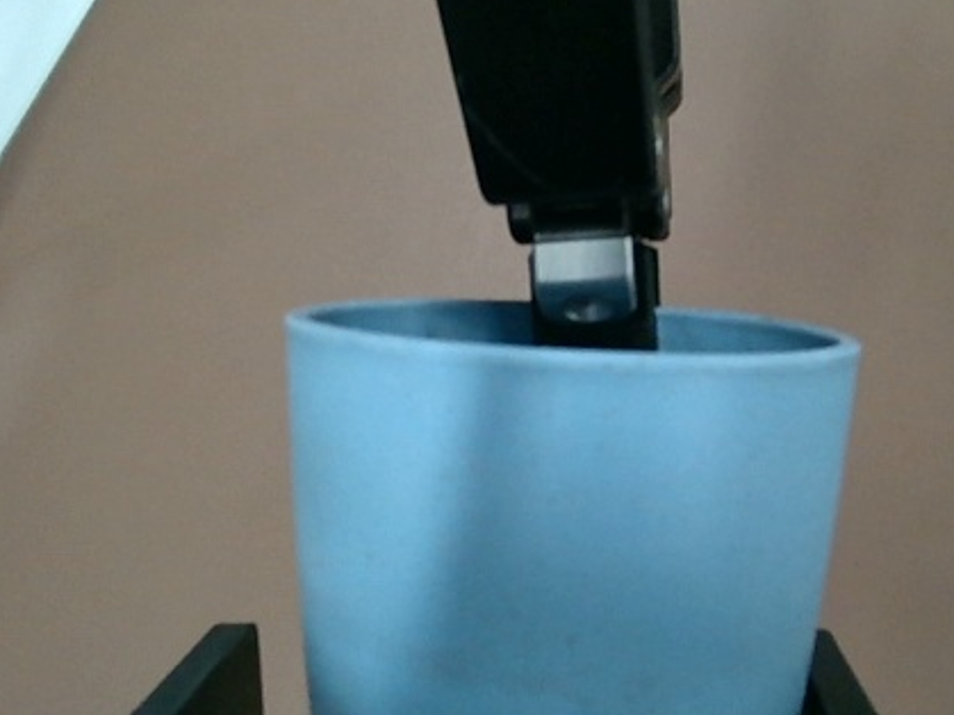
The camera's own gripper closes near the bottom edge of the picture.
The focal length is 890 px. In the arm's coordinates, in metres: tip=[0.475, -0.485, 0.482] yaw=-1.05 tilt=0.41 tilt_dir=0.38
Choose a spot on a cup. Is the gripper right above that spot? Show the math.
Cup: at (563, 547)
Spot straight below the gripper: (518, 680)
Error right in the image: about 0.006 m
Error up in the image: about 0.017 m
Image right, in the arm's axes = (cos(yaw), sin(yaw)) = (cos(-1.05), sin(-1.05)) = (0.498, -0.867)
Image up, in the arm's axes = (-sin(yaw), cos(yaw)) = (0.867, 0.498)
Move = error right * image right + error up * image up = 0.006 * (0.498, -0.867) + 0.017 * (0.867, 0.498) = (0.018, 0.003) m
Target = tip + move = (0.475, -0.485) + (0.018, 0.003) = (0.493, -0.482) m
Length of the move = sqrt(0.018^2 + 0.003^2) = 0.018 m
Lined up (within 0.02 m)? 0.018 < 0.02, so yes
